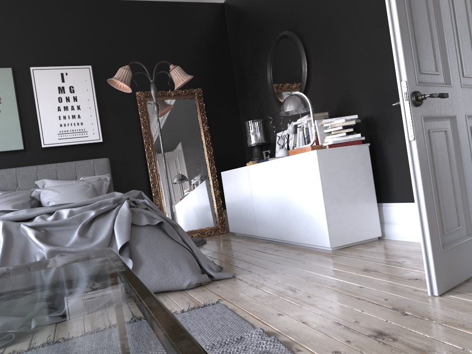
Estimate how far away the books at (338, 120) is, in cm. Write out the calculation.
Opposite edges: (318, 123), (358, 116)
True span ≈ 37.2 cm
Span in pixels = √((358 - 318)² + (123 - 116)²) = 41 px
Focal length ≈ 410 px
Distance from the camera = focal length · true span / span in pixels = 410 · 37.2 / 41 = 372.0 cm
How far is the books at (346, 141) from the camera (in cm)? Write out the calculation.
Opposite edges: (322, 144), (364, 139)
True span ≈ 38.2 cm
Span in pixels = √((364 - 322)² + (144 - 139)²) = 42 px
Distance from the camera = focal length · true span / span in pixels = 410 · 38.2 / 42 = 372.9 cm
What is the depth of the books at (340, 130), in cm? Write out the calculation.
Opposite edges: (324, 131), (353, 128)
True span ≈ 26.6 cm
Span in pixels = √((353 - 324)² + (131 - 128)²) = 29 px
Distance from the camera = focal length · true span / span in pixels = 410 · 26.6 / 29 = 376.1 cm
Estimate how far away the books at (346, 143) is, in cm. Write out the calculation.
Opposite edges: (323, 146), (362, 140)
True span ≈ 35.9 cm
Span in pixels = √((362 - 323)² + (146 - 140)²) = 39 px
Distance from the camera = focal length · true span / span in pixels = 410 · 35.9 / 39 = 377.4 cm
